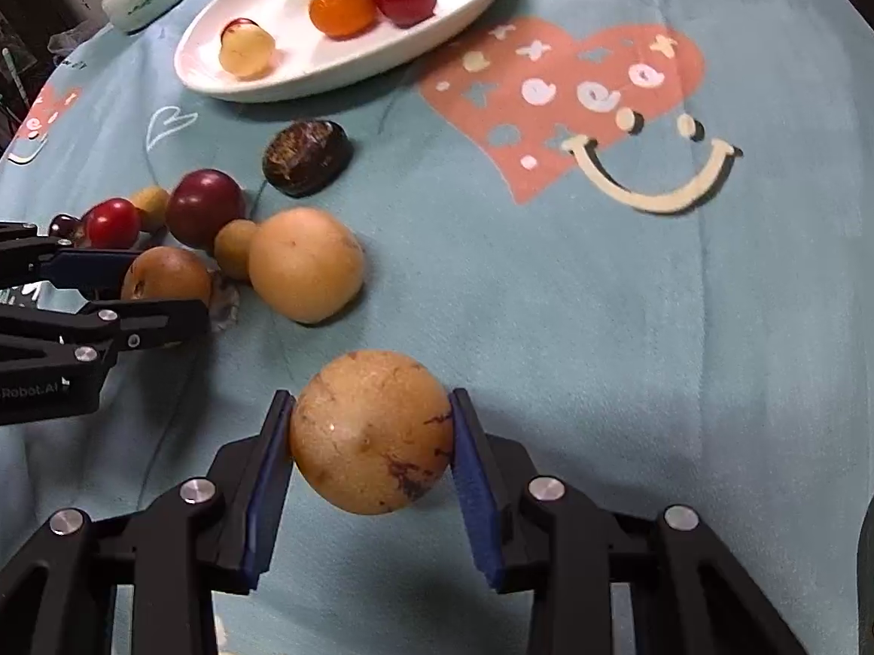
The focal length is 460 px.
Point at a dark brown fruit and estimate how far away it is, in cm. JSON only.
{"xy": [306, 156], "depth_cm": 20.4}
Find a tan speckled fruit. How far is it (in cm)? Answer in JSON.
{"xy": [370, 431], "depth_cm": 9.6}
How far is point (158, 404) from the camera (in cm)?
18.8
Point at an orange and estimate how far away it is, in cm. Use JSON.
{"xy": [344, 7], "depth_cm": 24.8}
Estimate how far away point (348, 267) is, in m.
0.17
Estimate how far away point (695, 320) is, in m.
0.13
